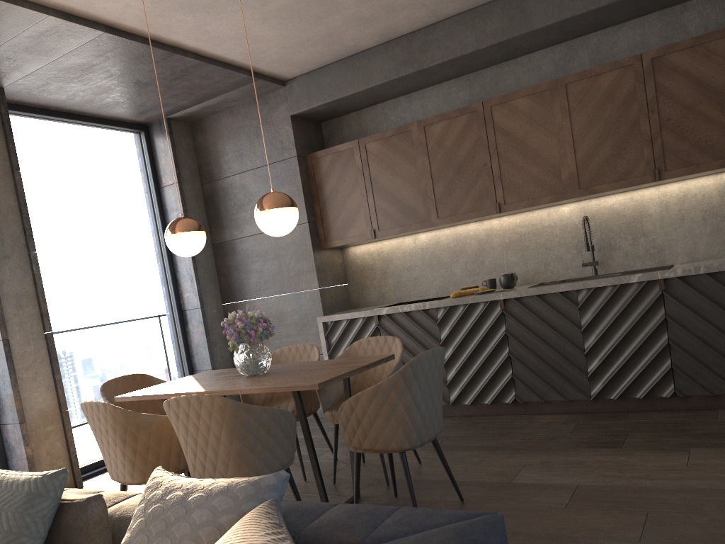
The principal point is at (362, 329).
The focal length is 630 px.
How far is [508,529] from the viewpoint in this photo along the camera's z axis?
9.21 feet

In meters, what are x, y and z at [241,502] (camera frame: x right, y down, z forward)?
(-0.32, 0.45, 1.63)

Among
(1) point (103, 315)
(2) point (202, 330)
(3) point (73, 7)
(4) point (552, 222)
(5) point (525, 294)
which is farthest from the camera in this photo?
(2) point (202, 330)

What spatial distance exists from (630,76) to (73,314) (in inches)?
181

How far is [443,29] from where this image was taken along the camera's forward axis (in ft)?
15.6

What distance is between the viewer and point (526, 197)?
4751mm

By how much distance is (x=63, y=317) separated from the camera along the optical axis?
5.09 metres

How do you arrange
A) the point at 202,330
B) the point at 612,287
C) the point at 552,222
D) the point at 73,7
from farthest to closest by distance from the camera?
the point at 202,330
the point at 552,222
the point at 612,287
the point at 73,7

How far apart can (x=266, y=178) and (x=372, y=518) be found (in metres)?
4.66

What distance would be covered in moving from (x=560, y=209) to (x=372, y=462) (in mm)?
2514

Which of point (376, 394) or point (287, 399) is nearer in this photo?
point (376, 394)

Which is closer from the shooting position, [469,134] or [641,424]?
[641,424]

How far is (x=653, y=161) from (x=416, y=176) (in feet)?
5.88

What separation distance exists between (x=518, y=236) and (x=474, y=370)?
1189mm

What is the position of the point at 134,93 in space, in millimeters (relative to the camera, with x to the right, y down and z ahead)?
(-1851, -1920, 5085)

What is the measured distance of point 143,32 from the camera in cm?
413

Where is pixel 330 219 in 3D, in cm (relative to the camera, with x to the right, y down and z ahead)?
(-29, -99, 566)

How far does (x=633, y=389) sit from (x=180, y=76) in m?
4.12

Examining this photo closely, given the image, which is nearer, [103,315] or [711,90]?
[711,90]

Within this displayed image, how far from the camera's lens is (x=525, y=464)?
3.65 meters

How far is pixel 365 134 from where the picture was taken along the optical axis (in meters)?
5.74

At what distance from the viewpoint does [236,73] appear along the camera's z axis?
16.5 feet

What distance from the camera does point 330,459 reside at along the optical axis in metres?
4.42
